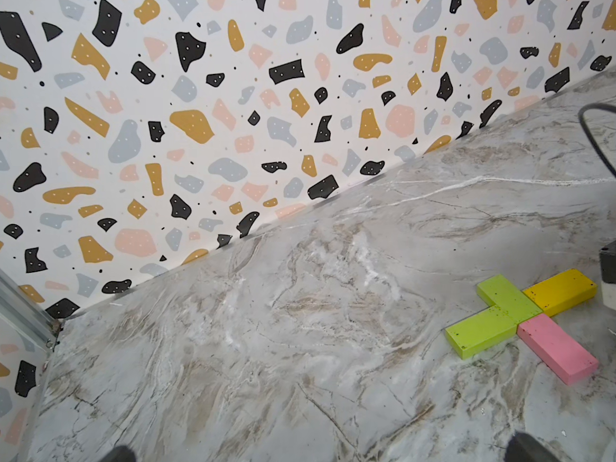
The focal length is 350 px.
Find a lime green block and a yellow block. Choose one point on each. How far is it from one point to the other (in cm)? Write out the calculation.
Lime green block: at (486, 329), depth ≈ 34.3 cm
Yellow block: at (563, 291), depth ≈ 35.2 cm
Gap in the image plane ≈ 8.8 cm
Depth gap = 35.2 - 34.3 = 0.9 cm
Straight-line distance = sqrt(gap in the image plane^2 + depth gap^2) = sqrt(8.8^2 + 0.9^2) = 8.8 cm
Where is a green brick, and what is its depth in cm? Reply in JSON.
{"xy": [496, 289], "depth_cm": 37.3}
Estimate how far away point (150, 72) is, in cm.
45.5
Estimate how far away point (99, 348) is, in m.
0.497
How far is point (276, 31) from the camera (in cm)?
47.9
